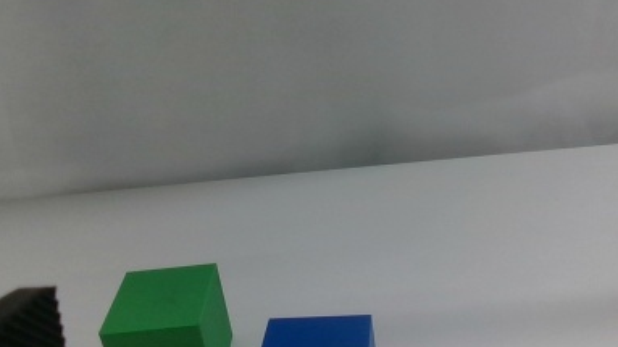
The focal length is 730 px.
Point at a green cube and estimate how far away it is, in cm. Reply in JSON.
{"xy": [165, 333], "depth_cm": 35.6}
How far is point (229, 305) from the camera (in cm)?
44.8
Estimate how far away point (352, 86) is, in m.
0.576
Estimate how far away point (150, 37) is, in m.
0.550
